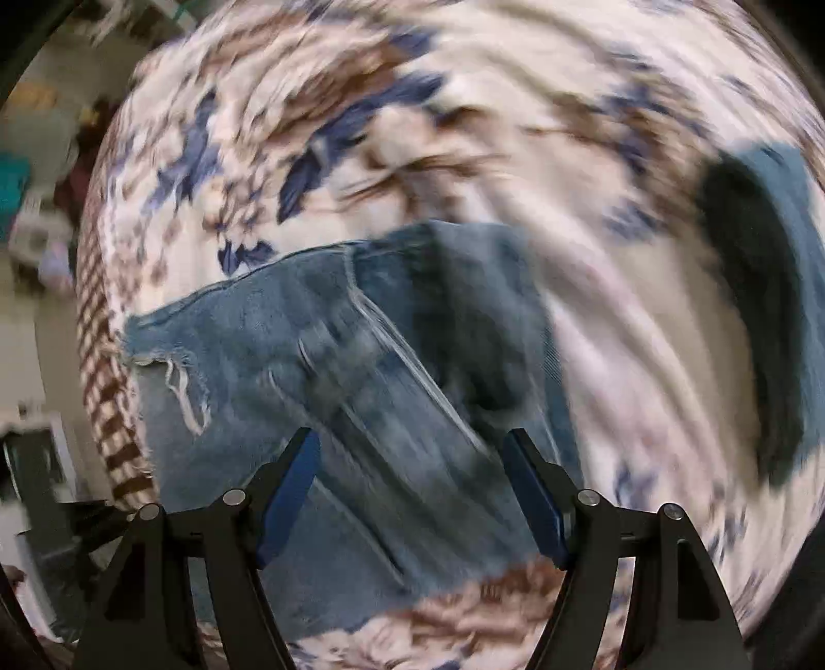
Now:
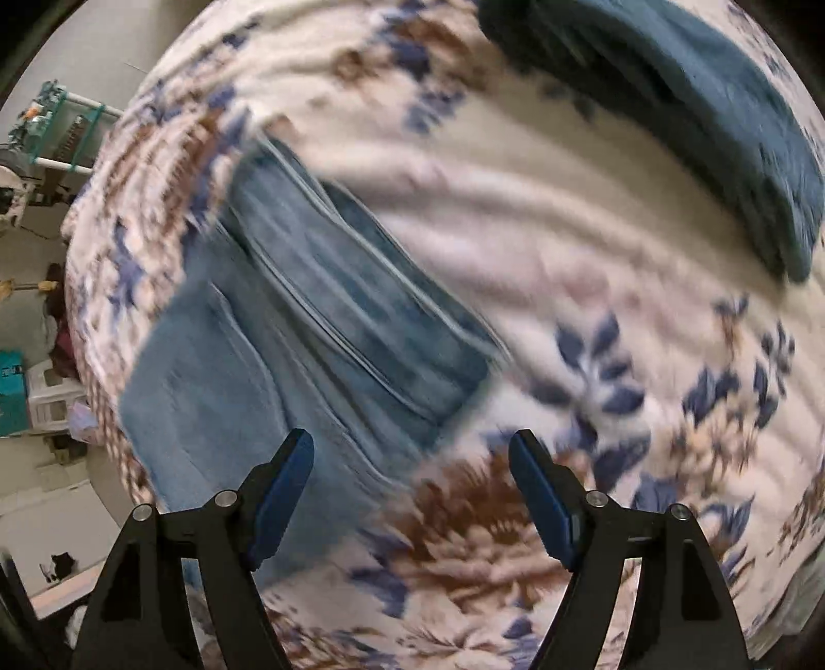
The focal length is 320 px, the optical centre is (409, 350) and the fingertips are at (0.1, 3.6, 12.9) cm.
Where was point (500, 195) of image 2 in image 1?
[649, 344]
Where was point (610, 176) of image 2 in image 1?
[711, 360]
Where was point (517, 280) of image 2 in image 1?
[619, 413]
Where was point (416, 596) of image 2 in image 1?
[382, 621]
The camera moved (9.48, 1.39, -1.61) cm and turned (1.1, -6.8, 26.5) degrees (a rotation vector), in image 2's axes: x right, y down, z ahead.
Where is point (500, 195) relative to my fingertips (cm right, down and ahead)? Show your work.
Match in image 1: (649, 344)
Lens distortion: too large to triangulate
Depth: about 15.9 cm
Right of the camera: about 5.1 cm
Down from the camera: about -8.7 cm
Offset = (right, down, depth) - fingertips = (5.1, -8.7, 15.9) - (0.1, 3.6, 12.9) = (5.0, -12.3, 3.0) cm
Would closing now pinch that exact spot? no
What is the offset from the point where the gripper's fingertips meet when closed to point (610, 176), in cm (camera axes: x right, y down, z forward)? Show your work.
Match in image 1: (711, 360)
Lens distortion: too large to triangulate
Depth: about 14.0 cm
Right of the camera: about 11.9 cm
Down from the camera: about -10.3 cm
Offset = (right, down, depth) - fingertips = (11.9, -10.3, 14.0) - (0.1, 3.6, 12.9) = (11.8, -13.9, 1.1) cm
Would closing now pinch that exact spot? no
